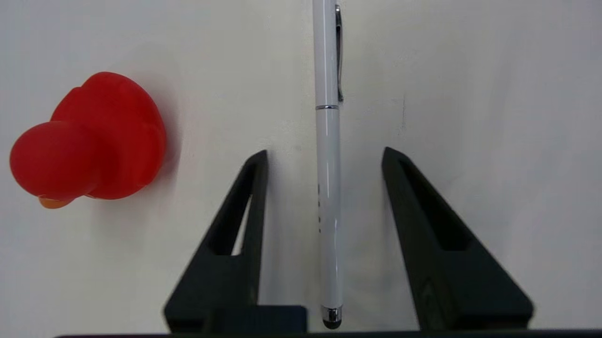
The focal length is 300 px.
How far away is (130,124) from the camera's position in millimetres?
115

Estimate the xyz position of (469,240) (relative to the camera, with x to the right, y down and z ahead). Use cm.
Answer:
(4.8, 2.0, 8.7)

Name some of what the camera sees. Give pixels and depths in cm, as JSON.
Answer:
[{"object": "red duck", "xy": [90, 141], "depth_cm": 10.6}, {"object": "pen", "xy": [328, 188], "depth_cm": 12.8}]

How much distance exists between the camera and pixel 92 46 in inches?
5.37

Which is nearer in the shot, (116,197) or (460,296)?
(460,296)

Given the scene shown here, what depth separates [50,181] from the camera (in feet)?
0.325

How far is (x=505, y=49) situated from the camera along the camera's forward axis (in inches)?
4.71

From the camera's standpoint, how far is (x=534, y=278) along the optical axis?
0.412 ft

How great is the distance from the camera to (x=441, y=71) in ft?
0.402

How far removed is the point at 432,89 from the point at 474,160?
0.112 ft

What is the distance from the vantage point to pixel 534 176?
0.122 meters

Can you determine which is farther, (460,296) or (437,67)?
(437,67)

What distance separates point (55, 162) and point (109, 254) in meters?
0.063

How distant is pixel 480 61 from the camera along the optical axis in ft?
0.396

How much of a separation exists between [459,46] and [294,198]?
9.2cm

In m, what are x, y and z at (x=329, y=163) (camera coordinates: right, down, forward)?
(0.010, -0.004, 0.127)

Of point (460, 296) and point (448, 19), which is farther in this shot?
point (448, 19)

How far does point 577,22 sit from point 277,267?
156 millimetres
